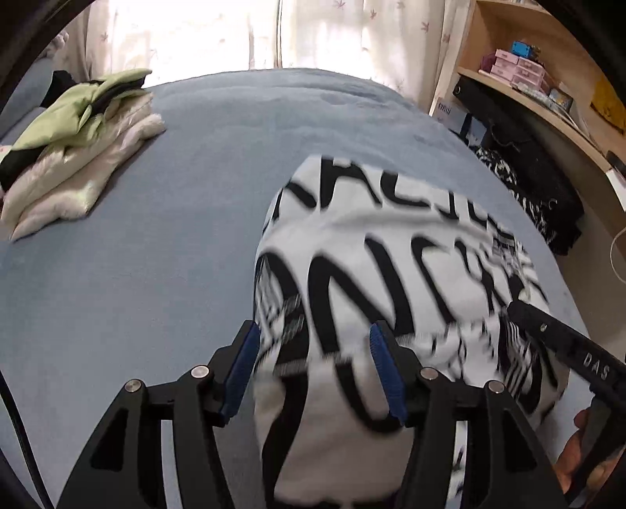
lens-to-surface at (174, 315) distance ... 16.3 centimetres
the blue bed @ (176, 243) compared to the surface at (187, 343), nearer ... the surface at (187, 343)
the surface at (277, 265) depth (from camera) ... 16.3 centimetres
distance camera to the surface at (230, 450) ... 11.2 centimetres
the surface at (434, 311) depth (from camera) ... 14.6 centimetres
